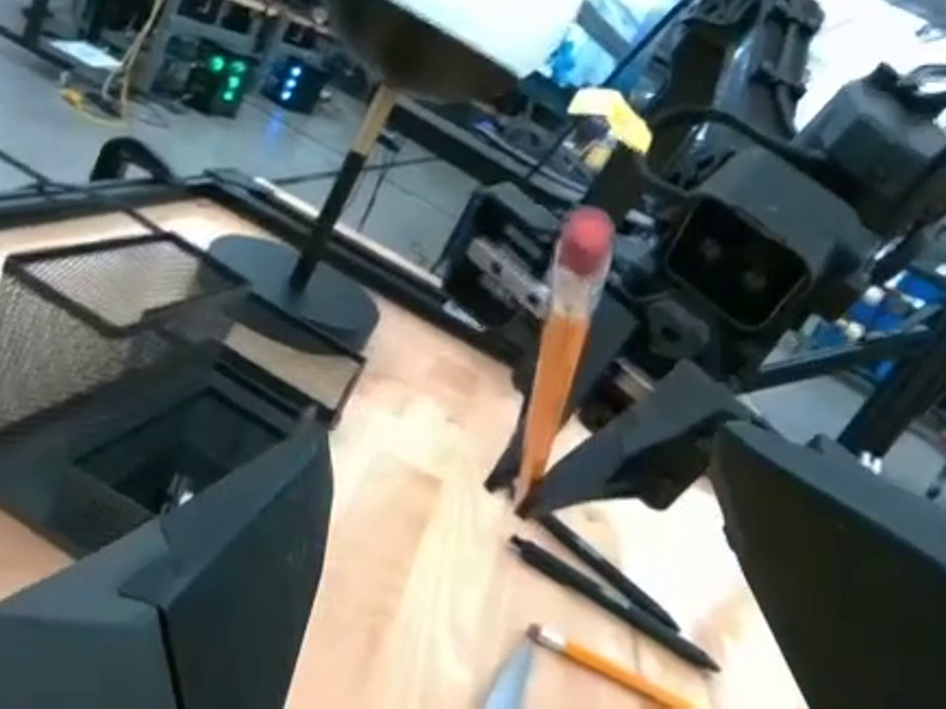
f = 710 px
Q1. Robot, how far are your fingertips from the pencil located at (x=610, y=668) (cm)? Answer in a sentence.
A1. Right now, the pencil located at (x=610, y=668) is 32.4 cm from the gripper tips.

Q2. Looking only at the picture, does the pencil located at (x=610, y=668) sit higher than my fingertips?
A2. No.

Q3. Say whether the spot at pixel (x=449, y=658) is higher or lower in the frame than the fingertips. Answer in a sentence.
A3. The spot at pixel (x=449, y=658) is lower in the frame.

